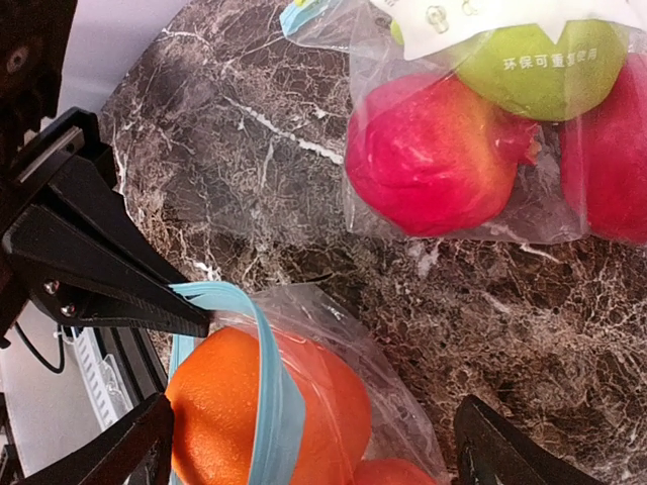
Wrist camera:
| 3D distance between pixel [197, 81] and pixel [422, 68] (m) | 0.28 |
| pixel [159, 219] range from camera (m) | 0.28 |
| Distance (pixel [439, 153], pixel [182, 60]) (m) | 0.36 |
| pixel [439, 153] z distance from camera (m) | 0.11 |
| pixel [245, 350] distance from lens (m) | 0.10 |
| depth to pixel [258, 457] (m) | 0.08 |
